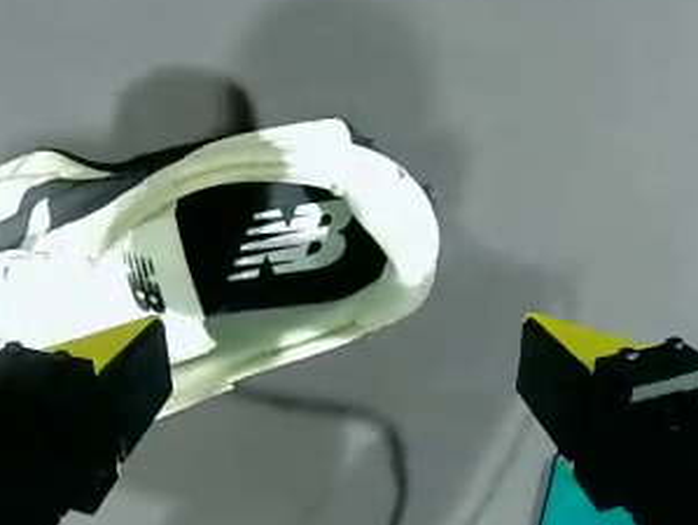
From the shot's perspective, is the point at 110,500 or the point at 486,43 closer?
the point at 486,43

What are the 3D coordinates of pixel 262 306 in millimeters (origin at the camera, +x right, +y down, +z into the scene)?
(-39, 21, 224)

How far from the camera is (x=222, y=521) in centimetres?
30.5

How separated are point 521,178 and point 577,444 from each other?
8.66 inches

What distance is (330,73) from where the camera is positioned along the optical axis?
0.241 m

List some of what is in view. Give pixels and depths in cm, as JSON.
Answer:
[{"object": "dark insole", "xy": [288, 246], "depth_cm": 22.1}, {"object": "white shoe", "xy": [138, 264], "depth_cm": 15.2}]

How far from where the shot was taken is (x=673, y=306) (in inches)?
13.42

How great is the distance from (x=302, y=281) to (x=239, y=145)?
0.077 meters

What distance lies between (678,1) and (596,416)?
0.355m

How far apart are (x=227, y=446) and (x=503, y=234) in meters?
0.211

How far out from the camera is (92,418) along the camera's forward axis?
7.4 cm

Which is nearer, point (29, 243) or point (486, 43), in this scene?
point (29, 243)

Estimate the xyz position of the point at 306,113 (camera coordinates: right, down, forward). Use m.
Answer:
(-0.022, -0.076, 0.244)

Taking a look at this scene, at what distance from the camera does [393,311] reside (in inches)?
6.28

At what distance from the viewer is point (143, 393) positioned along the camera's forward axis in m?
0.098

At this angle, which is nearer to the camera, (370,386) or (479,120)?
(479,120)

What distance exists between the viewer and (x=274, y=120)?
0.793ft

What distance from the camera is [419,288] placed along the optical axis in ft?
0.509
